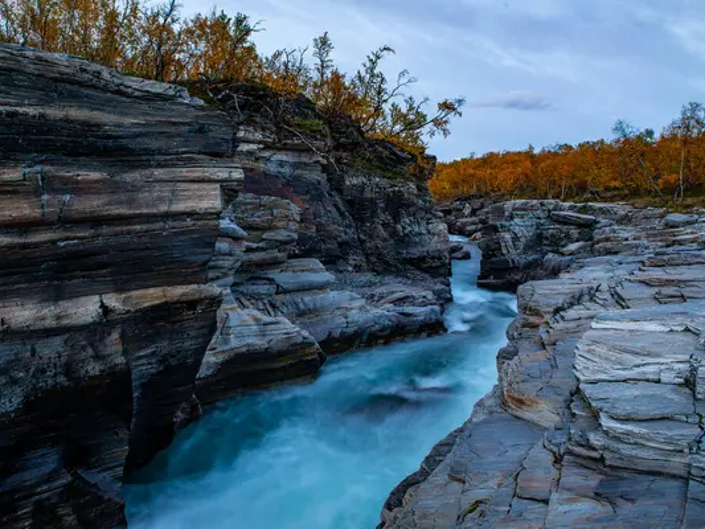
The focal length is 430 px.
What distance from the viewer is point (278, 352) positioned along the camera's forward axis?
442 inches

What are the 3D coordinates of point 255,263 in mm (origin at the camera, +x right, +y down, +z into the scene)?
(-2862, -22, 12996)

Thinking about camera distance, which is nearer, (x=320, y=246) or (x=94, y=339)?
(x=94, y=339)

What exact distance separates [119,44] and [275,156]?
5.21 m

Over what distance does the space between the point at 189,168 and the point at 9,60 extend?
2.44 metres

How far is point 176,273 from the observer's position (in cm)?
711

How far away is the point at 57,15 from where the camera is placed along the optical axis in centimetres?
1089

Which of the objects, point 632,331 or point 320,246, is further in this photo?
point 320,246

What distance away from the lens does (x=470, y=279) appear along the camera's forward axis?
26.9m

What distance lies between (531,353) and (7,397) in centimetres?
840

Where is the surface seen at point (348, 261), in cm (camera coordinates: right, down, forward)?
(-15, -13, 1727)

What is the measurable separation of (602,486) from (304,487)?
607 cm

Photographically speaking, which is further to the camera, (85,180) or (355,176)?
(355,176)

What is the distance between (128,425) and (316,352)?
5417 mm

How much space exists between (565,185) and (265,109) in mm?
64437

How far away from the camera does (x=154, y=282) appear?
22.8 feet

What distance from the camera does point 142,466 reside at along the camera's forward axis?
8.90 meters

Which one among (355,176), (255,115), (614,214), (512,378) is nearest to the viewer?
(512,378)

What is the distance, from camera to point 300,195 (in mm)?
15575

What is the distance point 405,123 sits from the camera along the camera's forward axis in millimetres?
20650

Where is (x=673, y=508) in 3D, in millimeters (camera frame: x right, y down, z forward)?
(3034, 2302, 3967)

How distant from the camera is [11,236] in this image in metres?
5.75

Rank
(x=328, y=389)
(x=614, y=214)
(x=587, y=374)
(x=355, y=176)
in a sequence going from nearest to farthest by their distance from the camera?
(x=587, y=374), (x=328, y=389), (x=355, y=176), (x=614, y=214)
